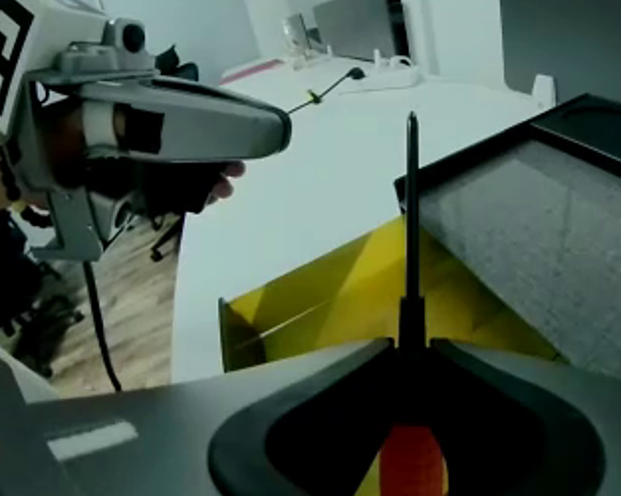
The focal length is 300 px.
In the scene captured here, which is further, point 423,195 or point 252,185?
point 252,185

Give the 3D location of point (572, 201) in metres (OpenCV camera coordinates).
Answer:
(0.171, -0.026, 0.147)

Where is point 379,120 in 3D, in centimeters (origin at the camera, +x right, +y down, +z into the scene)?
(11.8, -23.3, 50.4)

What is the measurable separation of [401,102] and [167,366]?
1.45 meters

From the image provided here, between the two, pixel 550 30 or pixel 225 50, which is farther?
pixel 225 50

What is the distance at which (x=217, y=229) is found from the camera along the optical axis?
16.30 inches

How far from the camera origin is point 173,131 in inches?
5.43

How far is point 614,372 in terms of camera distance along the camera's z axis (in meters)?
0.08

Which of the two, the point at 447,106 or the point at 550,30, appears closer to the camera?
the point at 550,30

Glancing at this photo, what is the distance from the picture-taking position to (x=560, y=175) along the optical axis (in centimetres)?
16.6

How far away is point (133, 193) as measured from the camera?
0.641 feet

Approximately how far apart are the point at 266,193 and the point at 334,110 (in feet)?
1.03

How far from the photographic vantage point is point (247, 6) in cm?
223.0

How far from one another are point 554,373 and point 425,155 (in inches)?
13.99

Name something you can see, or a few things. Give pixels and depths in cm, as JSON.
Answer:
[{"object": "screwdriver", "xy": [413, 270], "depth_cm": 11.6}]

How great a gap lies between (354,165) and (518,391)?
0.38m

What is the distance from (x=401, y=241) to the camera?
23.9 centimetres

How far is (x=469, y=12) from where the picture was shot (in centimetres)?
48.9
